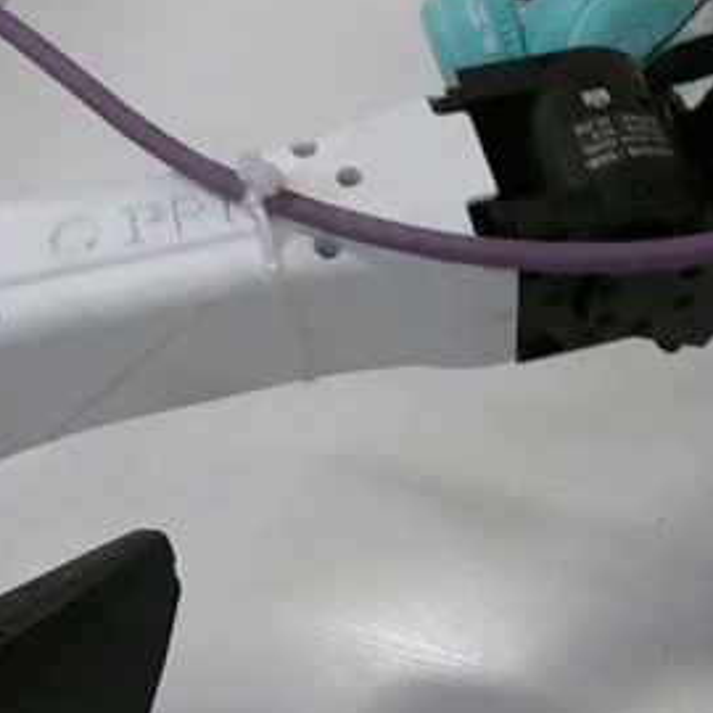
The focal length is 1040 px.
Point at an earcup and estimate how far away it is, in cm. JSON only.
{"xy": [474, 25], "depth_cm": 57.6}
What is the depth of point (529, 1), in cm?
62.1
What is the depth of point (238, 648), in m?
0.53
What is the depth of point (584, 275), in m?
0.28
